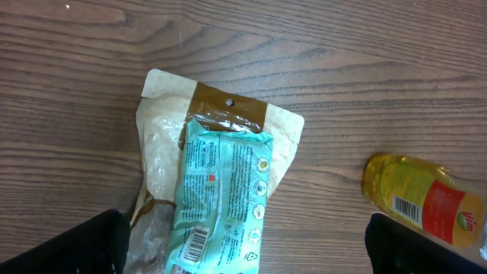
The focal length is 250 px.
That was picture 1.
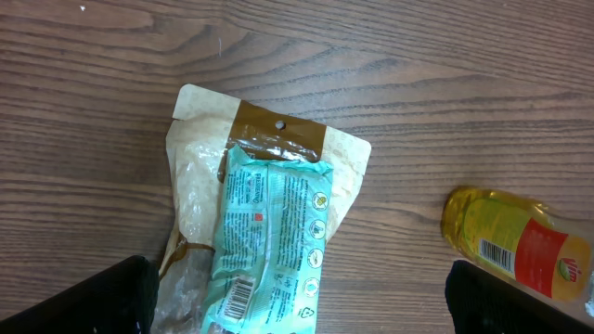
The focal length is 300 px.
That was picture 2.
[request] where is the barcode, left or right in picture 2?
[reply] right
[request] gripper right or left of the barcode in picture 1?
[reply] left
